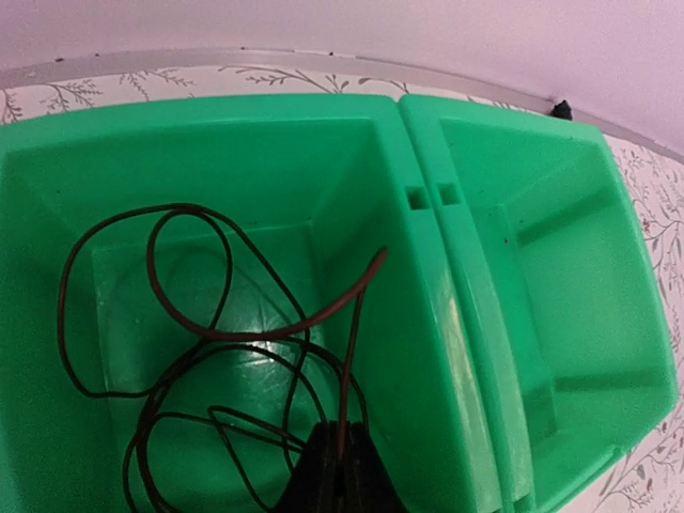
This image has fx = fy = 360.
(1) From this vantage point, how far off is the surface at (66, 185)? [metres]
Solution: Approximately 0.08 m.
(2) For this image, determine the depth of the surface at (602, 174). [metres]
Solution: It's 0.14 m away.
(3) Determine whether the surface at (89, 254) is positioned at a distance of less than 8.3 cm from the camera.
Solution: nope
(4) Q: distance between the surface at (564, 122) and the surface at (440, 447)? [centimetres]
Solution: Estimated: 14 cm.
